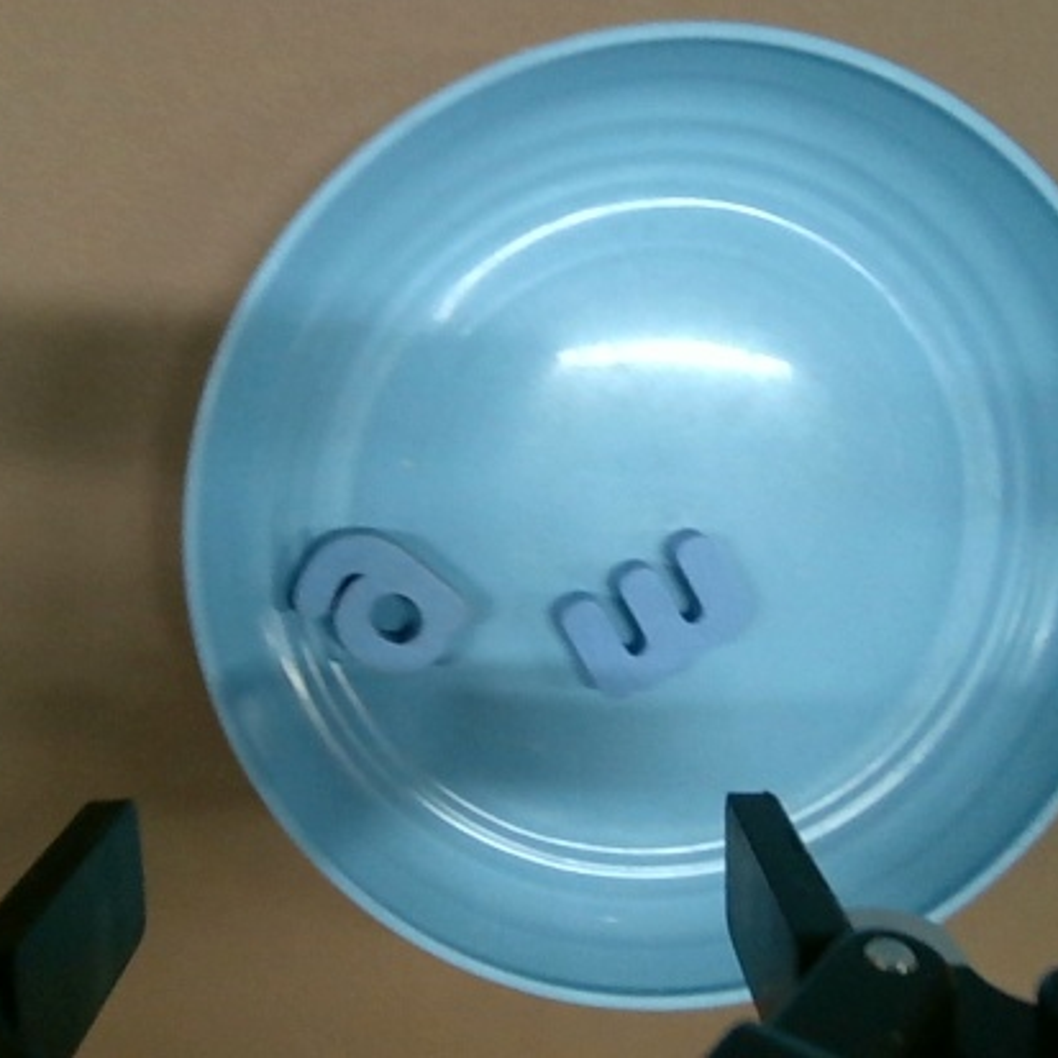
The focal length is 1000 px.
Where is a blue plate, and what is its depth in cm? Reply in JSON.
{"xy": [726, 283], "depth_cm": 20.9}
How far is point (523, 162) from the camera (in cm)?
19.6
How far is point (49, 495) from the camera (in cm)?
20.7
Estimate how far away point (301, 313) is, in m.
0.190
